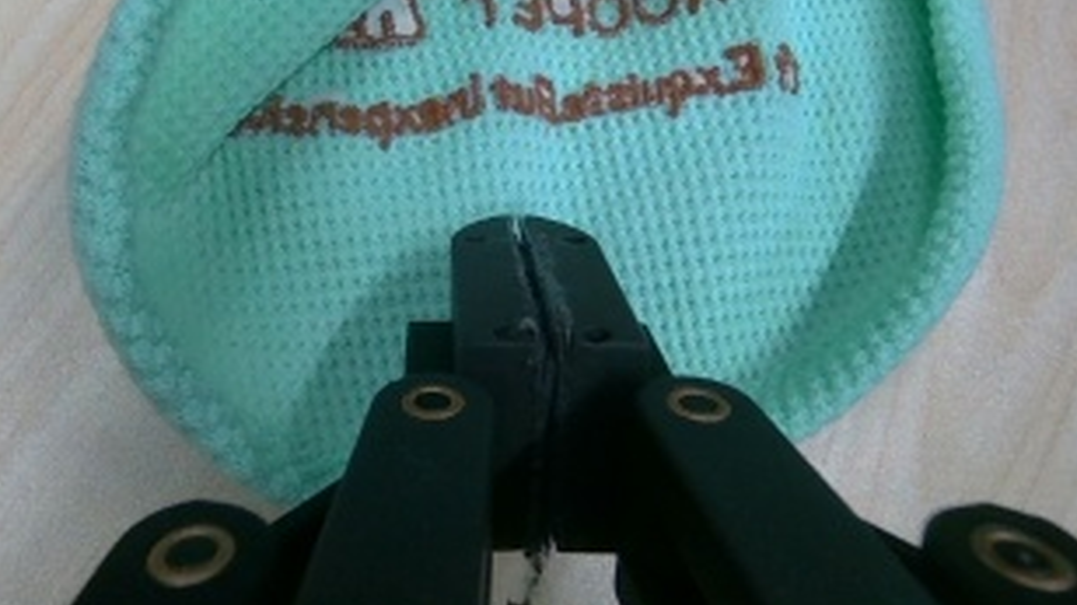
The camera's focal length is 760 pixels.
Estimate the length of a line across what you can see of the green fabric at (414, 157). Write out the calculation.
Actual size ≈ 14.3 cm
Endpoints: (75, 157), (998, 157)
Apparent size = 998 - 75 = 923 px
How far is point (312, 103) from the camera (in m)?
0.101
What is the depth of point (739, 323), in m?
0.101
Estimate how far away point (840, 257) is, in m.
0.120
